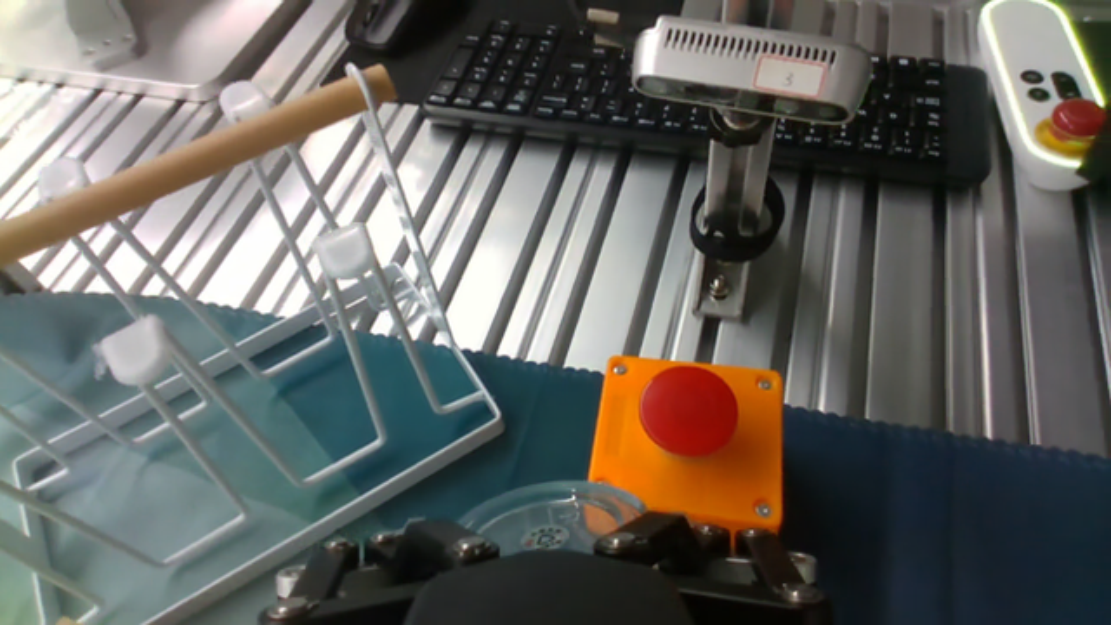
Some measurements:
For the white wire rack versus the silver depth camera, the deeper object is the white wire rack.
